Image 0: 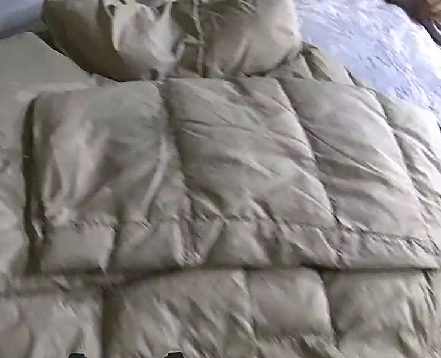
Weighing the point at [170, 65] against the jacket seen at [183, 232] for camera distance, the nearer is the jacket seen at [183, 232].
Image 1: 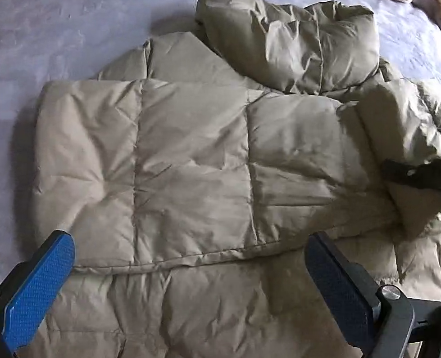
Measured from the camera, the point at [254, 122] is 26 cm away.
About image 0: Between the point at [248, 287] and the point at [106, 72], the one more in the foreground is the point at [248, 287].
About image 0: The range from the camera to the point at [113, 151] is 24 cm.
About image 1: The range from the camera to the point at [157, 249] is 21 cm.
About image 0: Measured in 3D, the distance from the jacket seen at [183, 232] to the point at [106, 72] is 16 cm.
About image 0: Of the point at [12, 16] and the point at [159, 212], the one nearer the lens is the point at [159, 212].
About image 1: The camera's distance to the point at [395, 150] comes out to 23 cm.
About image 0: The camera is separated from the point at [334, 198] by 26 cm.
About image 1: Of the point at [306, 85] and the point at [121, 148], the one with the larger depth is the point at [306, 85].
